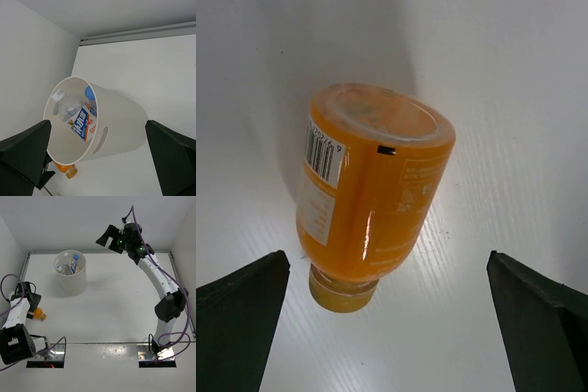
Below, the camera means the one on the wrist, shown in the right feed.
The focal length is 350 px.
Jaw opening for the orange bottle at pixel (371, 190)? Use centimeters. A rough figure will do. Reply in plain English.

A grasp on the orange bottle at pixel (371, 190) requires a jaw opening of about 6 cm.

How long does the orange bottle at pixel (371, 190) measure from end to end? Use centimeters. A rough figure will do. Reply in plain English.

The true length of the orange bottle at pixel (371, 190), not its pixel size, is 12 cm.

